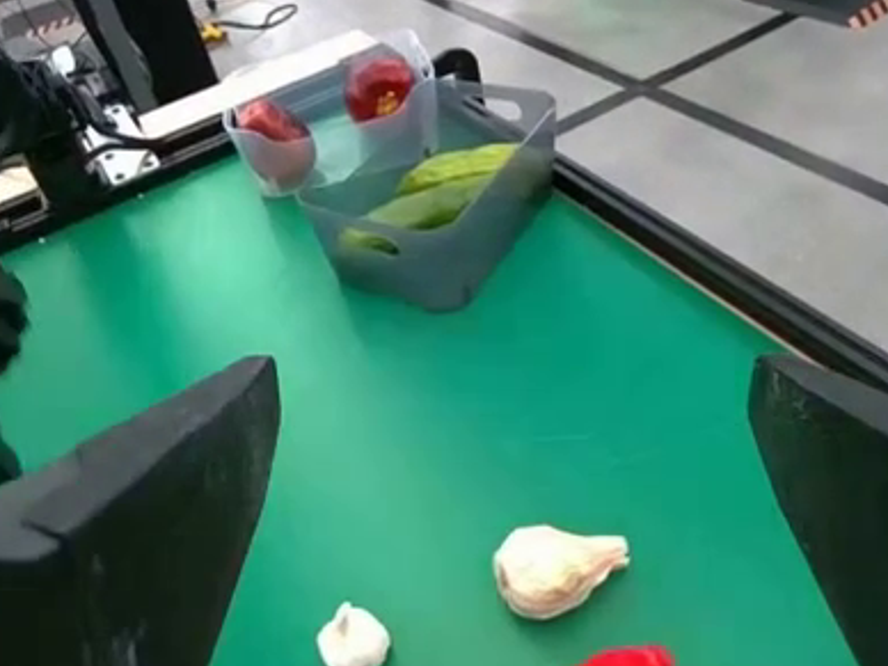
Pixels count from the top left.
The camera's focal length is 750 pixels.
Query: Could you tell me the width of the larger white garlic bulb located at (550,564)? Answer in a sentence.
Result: To fit around the larger white garlic bulb located at (550,564), the fingers should spread 3.6 centimeters.
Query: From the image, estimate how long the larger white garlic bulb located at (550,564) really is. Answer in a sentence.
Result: The overall length of the larger white garlic bulb located at (550,564) works out to 5.7 centimeters.
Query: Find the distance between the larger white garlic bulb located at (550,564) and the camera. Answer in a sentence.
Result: From the viewpoint of this photo, the larger white garlic bulb located at (550,564) is 35.5 centimeters away.
